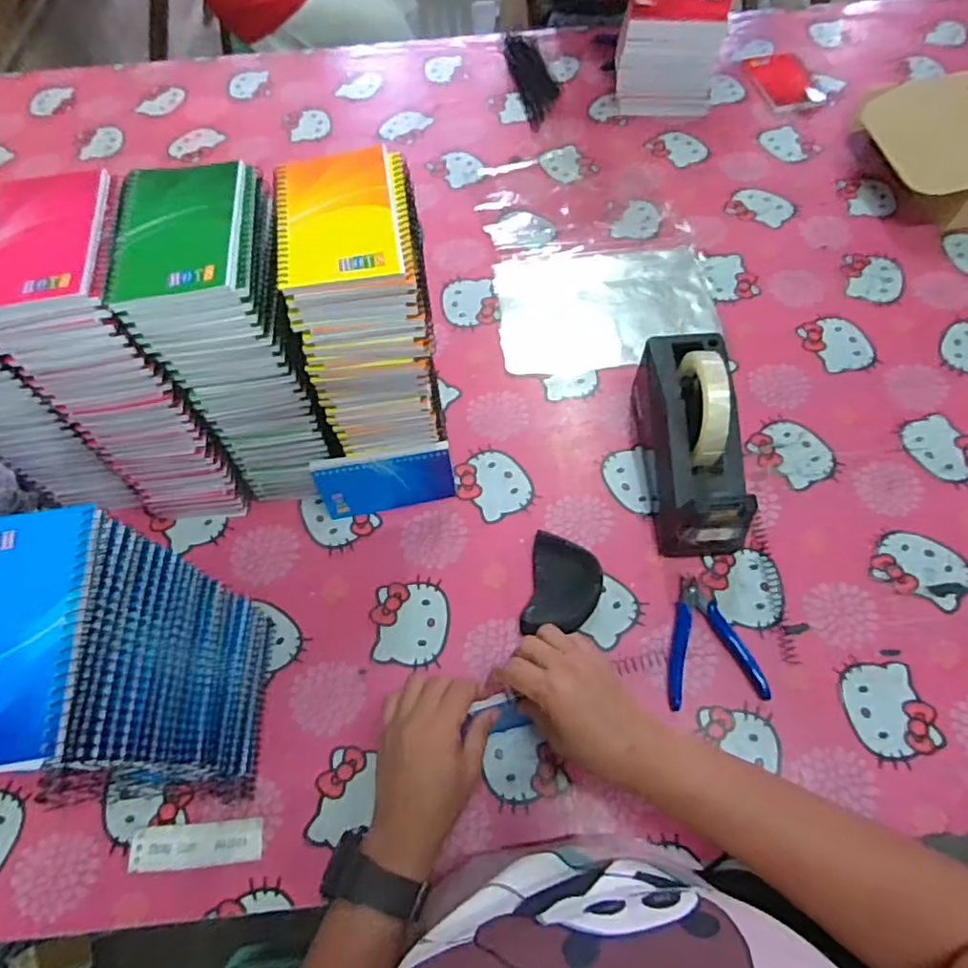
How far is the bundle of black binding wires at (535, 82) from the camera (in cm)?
96.6
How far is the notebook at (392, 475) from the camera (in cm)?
61.0
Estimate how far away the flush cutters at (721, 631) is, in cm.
56.4
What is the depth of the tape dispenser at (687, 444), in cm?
59.4
